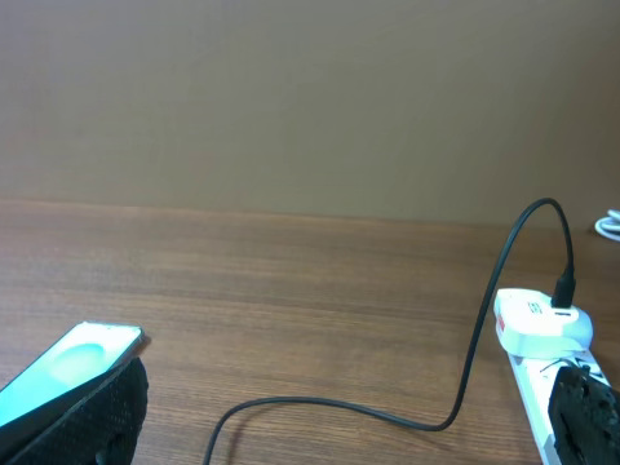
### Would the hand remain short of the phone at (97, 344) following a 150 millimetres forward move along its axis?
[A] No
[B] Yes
B

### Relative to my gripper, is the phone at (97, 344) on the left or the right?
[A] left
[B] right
A

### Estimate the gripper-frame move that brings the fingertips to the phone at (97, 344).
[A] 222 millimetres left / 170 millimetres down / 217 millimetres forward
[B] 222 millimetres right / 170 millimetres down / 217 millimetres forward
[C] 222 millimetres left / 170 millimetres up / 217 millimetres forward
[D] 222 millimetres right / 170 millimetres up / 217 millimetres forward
A

